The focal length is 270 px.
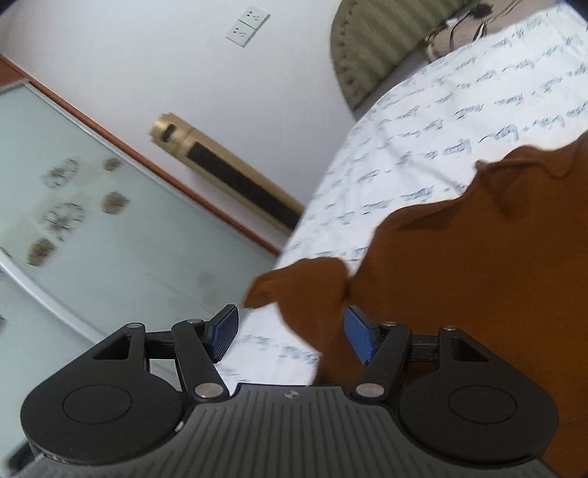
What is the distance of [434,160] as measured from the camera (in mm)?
285

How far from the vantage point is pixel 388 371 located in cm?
6.4

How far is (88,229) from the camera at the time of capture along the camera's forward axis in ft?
2.416

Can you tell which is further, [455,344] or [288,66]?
[288,66]

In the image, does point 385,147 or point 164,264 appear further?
point 164,264

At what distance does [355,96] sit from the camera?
88.0 centimetres

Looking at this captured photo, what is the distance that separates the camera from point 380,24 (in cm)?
69.1

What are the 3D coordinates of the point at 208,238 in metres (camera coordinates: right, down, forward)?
(-0.351, -0.033, 1.131)

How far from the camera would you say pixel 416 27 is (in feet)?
2.197

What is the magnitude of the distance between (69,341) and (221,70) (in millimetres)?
1051

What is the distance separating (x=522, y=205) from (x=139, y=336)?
24.8 cm

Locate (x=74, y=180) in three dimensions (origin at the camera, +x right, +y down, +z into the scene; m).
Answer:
(-0.837, -0.255, 0.788)

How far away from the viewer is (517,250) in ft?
0.480

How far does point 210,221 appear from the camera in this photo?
1.202 m

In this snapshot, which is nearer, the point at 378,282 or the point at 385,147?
the point at 378,282

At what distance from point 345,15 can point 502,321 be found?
1.030 m

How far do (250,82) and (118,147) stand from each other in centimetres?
68.4

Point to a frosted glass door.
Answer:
(92,228)
